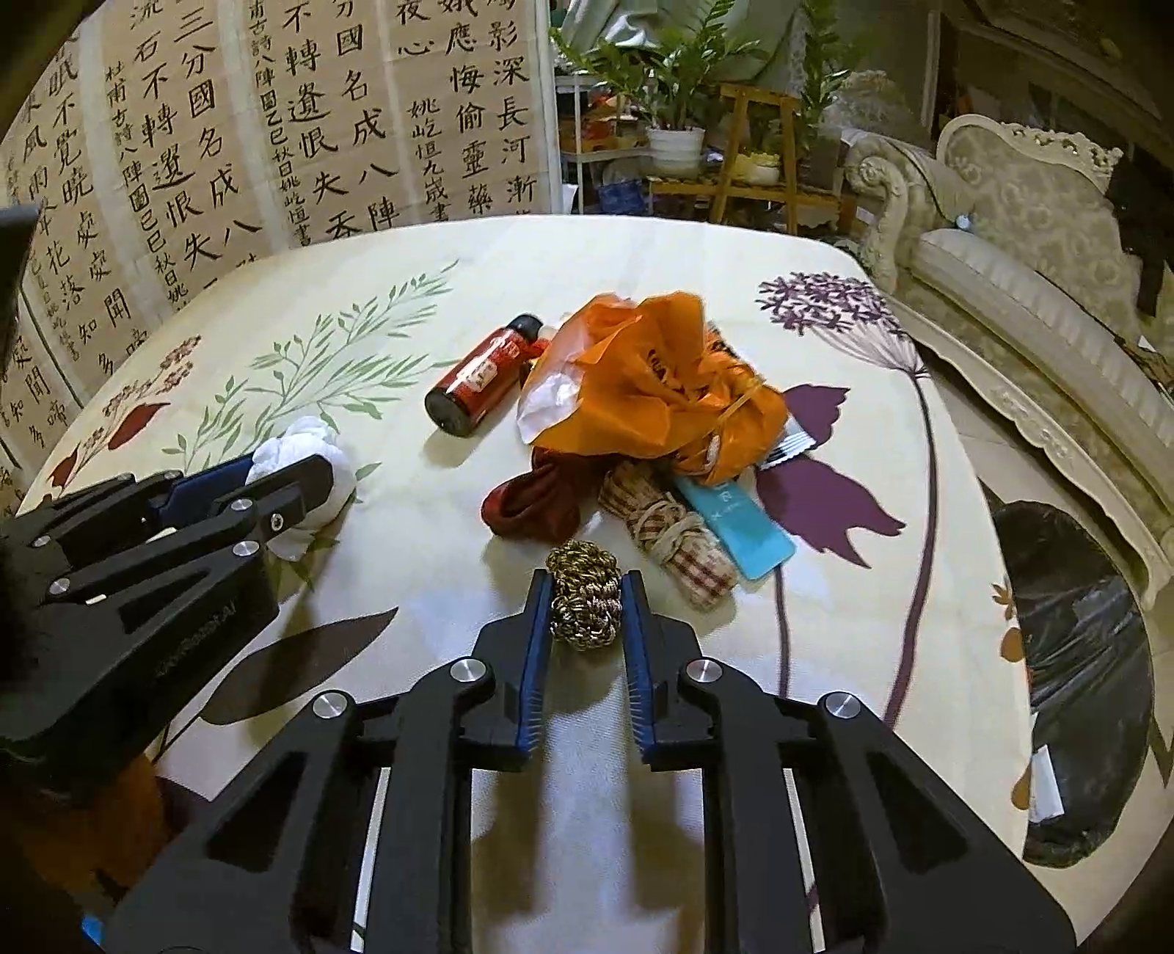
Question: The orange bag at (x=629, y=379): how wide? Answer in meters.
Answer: I'd say 0.047 meters.

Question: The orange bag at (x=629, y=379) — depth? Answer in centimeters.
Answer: Looks like 12.1 centimeters.

